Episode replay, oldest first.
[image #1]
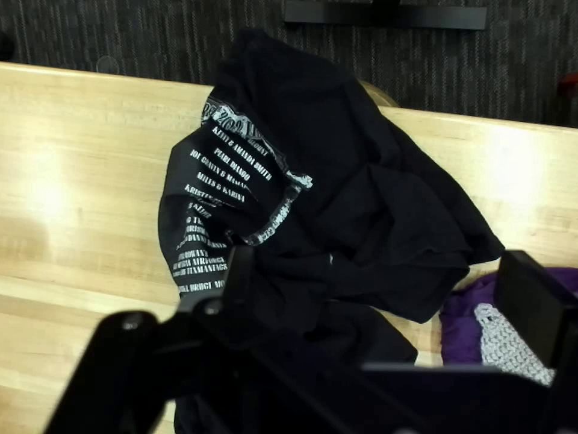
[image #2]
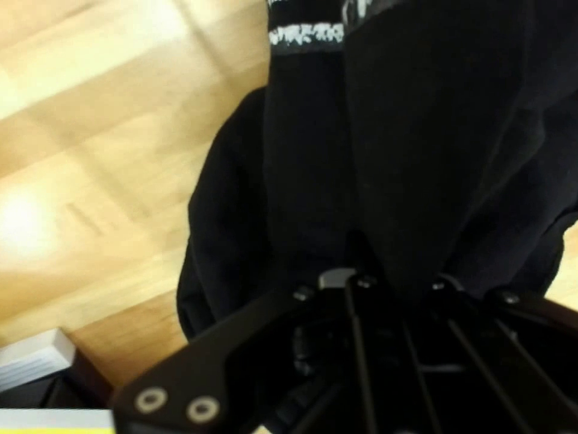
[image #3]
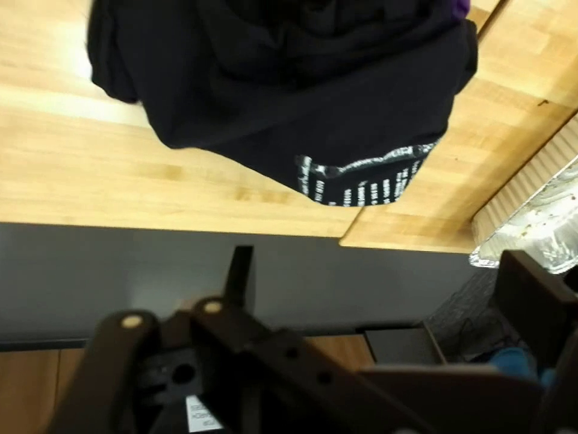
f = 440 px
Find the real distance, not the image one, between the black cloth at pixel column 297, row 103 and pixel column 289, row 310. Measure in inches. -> 92.4 inches
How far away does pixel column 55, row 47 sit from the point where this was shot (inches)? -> 16.3 inches
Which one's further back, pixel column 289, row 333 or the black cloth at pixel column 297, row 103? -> The black cloth at pixel column 297, row 103
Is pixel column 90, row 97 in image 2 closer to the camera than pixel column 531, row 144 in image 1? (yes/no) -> Yes
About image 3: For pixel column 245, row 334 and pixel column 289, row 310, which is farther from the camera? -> Pixel column 289, row 310
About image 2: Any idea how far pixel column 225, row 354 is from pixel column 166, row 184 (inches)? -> 7.3 inches
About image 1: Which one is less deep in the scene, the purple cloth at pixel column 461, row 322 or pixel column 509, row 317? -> Pixel column 509, row 317
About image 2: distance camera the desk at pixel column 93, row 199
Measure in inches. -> 10.3 inches
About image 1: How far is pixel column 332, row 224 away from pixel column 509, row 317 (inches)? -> 11.5 inches
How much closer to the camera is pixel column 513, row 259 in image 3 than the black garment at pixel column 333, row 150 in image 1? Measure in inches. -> 11.1 inches
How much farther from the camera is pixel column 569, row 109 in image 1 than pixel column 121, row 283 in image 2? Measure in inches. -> 42.2 inches
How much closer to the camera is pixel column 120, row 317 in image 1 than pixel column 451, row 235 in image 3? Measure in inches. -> 31.3 inches
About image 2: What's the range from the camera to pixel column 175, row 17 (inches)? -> 8.7 inches
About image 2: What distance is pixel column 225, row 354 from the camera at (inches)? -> 3.7 inches
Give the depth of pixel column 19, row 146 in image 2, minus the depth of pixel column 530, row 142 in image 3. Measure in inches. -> -19.9 inches
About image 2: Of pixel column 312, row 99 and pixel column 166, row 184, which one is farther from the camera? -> Pixel column 166, row 184
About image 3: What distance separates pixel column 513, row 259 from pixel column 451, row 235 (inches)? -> 31.3 inches
